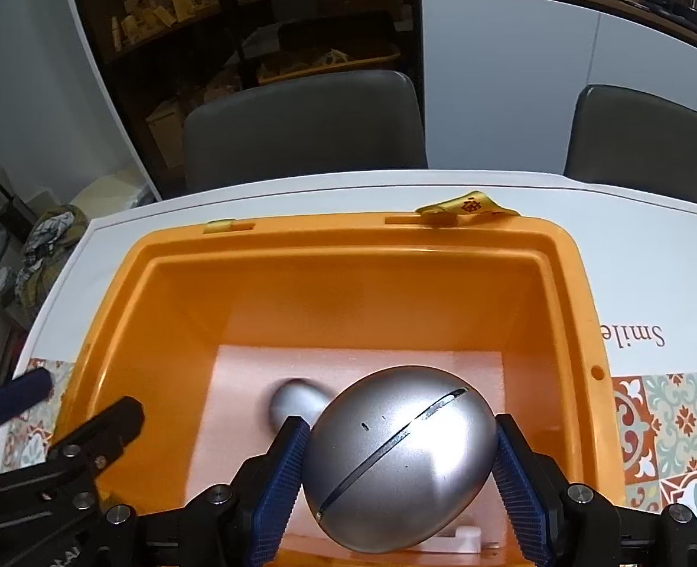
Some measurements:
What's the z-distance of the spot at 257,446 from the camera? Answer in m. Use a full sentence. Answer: Seen from the camera, the spot at 257,446 lies at a depth of 0.268 m.
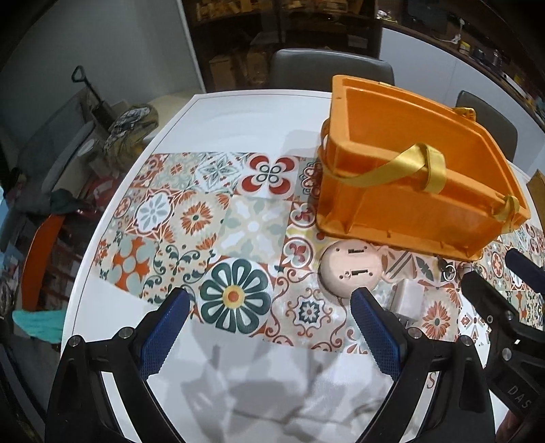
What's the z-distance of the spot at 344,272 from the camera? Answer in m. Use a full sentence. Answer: Seen from the camera, the spot at 344,272 lies at a depth of 0.211 m.
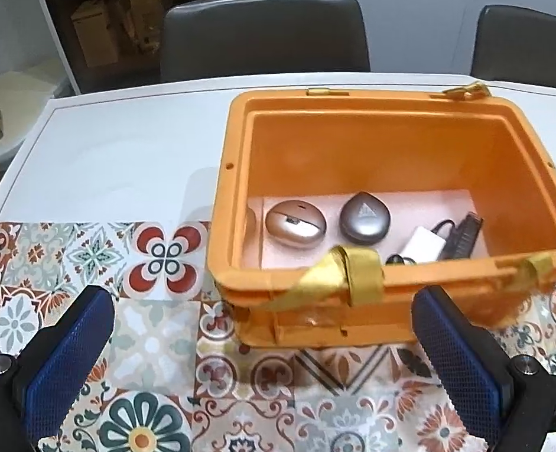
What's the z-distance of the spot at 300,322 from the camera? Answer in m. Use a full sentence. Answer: Seen from the camera, the spot at 300,322 lies at a depth of 0.310 m.
